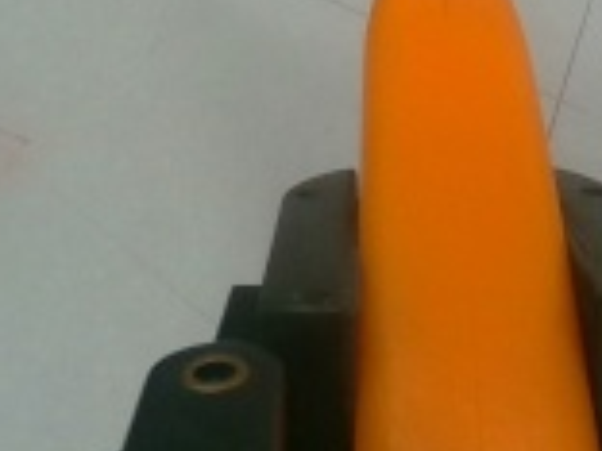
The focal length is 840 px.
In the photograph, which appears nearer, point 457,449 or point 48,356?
point 457,449

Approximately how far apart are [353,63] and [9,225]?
100 millimetres

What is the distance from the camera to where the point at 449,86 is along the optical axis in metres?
0.102

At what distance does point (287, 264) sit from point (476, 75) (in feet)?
0.123

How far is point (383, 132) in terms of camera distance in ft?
0.325

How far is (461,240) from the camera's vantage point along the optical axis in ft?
0.285

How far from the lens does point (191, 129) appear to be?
229mm

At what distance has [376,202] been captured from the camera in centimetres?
9.3

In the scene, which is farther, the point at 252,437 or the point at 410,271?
the point at 410,271

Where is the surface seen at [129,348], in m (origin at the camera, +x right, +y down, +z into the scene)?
(-0.038, 0.028, 0.194)

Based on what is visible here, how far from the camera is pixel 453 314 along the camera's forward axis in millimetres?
82

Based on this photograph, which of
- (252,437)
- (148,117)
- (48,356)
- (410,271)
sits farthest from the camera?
(148,117)

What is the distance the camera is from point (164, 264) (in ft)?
0.673

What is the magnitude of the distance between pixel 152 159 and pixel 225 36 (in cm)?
4.6

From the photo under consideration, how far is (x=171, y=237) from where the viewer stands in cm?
20.9

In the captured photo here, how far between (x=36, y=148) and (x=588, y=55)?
152 millimetres

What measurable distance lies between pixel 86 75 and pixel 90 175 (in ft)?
0.134

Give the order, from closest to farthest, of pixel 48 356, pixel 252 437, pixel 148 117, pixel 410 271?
pixel 252 437 < pixel 410 271 < pixel 48 356 < pixel 148 117

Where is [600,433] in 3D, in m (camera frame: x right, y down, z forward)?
(0.028, 0.020, 0.077)

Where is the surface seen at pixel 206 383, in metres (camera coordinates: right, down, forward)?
(-0.008, 0.013, 0.071)

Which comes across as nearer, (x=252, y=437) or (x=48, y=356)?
(x=252, y=437)

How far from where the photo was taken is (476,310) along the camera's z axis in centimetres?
8.2
